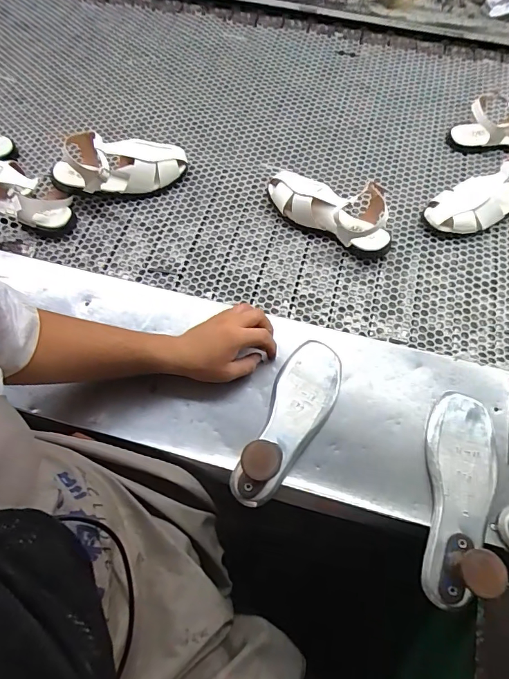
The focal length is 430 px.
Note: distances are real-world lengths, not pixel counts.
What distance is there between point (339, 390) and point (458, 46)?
0.996 m

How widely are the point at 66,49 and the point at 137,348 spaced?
3.291ft

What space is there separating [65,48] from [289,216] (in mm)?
844

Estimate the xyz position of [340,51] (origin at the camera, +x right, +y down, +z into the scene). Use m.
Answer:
(0.214, -0.717, 1.066)

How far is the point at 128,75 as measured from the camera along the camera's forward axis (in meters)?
1.052

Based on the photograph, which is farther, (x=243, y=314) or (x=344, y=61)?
(x=344, y=61)

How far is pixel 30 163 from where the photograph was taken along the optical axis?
0.926 metres

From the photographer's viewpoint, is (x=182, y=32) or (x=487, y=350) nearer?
(x=487, y=350)

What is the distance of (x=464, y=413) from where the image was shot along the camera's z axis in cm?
59.9

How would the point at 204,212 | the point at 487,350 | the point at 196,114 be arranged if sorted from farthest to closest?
the point at 196,114 > the point at 204,212 > the point at 487,350

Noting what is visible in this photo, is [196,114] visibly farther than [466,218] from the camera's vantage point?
Yes

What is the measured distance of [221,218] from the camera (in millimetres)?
825

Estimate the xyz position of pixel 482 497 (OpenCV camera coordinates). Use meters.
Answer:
(0.295, 0.205, 0.555)

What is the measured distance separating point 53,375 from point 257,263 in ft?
1.247

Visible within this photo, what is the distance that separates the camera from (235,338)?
1.937 feet

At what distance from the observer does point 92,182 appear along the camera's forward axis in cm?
76.4

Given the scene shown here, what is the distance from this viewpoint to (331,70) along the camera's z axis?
1.035m

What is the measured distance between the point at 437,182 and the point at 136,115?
0.717 m

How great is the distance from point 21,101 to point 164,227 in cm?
55.8

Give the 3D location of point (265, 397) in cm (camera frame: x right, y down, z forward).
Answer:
(1.7, 8.5, 62.3)

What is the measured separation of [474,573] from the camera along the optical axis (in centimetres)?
44.7

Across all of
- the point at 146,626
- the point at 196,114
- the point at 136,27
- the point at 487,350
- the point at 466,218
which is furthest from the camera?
the point at 136,27

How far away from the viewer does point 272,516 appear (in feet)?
3.225
